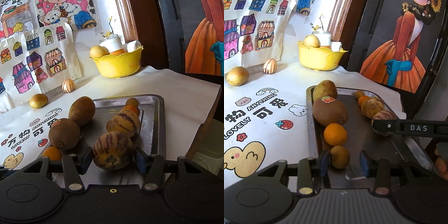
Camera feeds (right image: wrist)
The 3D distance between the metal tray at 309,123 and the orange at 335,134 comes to 5.1 centimeters.
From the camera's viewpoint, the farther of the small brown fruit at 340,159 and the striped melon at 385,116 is the striped melon.
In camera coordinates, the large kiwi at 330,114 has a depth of 19.8 centimeters.
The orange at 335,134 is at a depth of 17.9 centimeters.
